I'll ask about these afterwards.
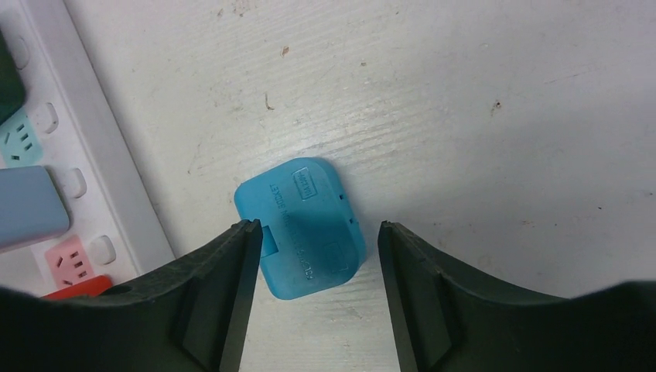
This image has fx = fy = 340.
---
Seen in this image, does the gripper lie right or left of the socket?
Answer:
Right.
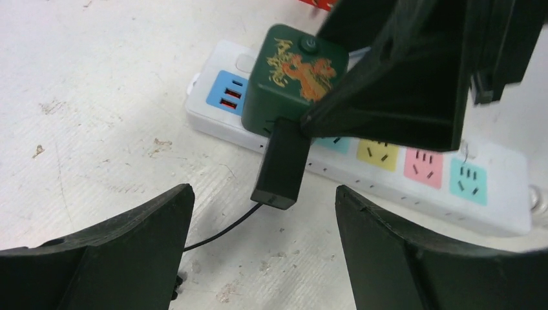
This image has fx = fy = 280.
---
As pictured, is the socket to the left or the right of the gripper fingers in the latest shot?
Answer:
Right.
